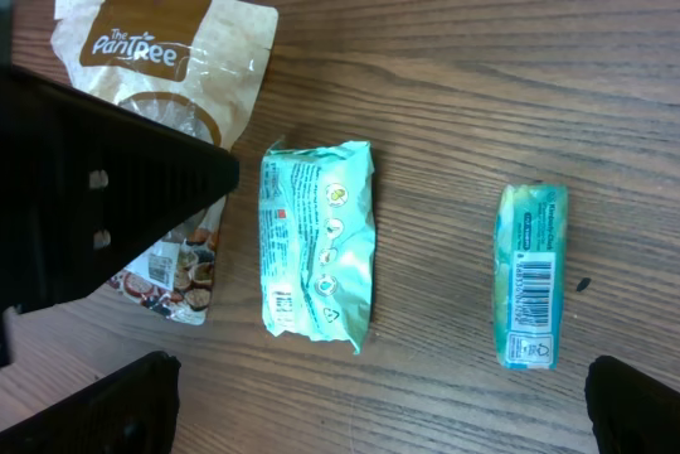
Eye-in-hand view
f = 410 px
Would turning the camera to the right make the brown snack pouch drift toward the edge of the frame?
yes
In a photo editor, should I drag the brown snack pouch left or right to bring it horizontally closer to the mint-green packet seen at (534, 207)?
right
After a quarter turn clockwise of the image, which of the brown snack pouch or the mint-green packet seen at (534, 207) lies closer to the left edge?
the mint-green packet
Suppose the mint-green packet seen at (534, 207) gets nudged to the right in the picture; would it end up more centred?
no
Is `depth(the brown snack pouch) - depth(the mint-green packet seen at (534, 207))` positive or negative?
positive
